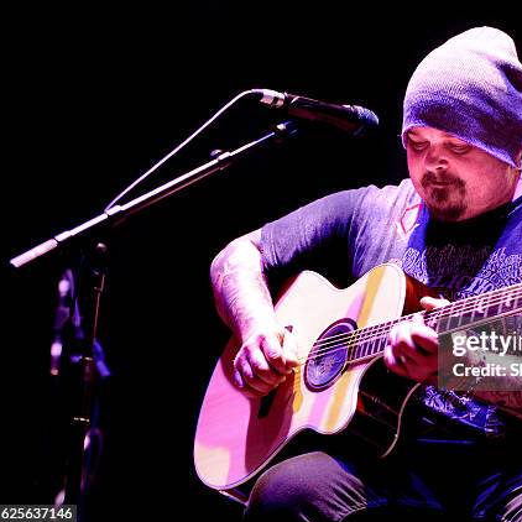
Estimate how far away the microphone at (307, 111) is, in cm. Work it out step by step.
Edges: (253, 93), (379, 124)
Physical span parallel to the image plane ~ 24.7 cm
Span in pixels = sqrt((379 - 253)**2 + (124 - 93)**2) = 130 px
Focal length ~ 2820 px
Depth = focal length * physical span / span in pixels = 2820 * 24.7 / 130 = 535.8 cm
